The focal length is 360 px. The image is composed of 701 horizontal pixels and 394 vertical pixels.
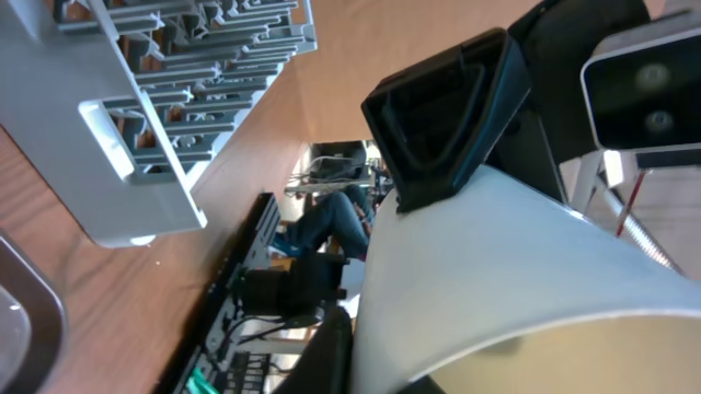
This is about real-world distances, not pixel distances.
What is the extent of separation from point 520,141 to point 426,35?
72.0 centimetres

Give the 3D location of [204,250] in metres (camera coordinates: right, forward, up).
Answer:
(-0.191, 0.454, -0.067)

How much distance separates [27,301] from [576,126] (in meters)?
0.341

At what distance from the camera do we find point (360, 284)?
0.459 meters

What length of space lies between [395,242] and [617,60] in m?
0.115

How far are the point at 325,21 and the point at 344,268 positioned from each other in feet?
1.893

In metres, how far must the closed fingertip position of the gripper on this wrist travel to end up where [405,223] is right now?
0.031

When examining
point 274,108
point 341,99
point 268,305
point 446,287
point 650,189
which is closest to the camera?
point 446,287

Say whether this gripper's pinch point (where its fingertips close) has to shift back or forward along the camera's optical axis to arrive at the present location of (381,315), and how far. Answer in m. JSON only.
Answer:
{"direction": "back", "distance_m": 0.021}

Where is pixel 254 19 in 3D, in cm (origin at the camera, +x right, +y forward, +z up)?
(-13.5, 48.4, 24.4)

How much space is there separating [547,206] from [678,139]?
88 millimetres

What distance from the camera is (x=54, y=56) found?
0.200m

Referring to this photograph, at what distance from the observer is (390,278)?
84 mm

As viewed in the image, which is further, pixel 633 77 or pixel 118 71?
pixel 118 71

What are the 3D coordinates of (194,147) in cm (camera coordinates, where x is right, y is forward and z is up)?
(-14.3, 31.9, 4.5)

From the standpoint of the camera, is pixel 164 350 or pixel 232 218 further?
pixel 232 218

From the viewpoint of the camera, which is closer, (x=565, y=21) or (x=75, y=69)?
(x=565, y=21)

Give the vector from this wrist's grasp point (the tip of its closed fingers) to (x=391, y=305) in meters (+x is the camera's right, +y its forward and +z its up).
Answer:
(0.009, -0.021, 0.011)

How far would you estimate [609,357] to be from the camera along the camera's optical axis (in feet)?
0.309

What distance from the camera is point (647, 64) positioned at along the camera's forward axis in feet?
0.421

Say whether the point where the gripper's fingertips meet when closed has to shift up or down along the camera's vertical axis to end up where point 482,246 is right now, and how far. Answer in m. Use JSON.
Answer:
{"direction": "up", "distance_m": 0.023}

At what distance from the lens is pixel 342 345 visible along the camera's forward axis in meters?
0.075

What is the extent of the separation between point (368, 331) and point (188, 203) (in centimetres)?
22.5

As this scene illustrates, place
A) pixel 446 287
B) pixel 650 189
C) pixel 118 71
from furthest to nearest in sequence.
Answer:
pixel 650 189, pixel 118 71, pixel 446 287

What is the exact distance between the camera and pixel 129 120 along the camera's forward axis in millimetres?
266

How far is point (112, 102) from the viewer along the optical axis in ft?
0.776

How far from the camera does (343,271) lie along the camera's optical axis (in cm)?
46.6
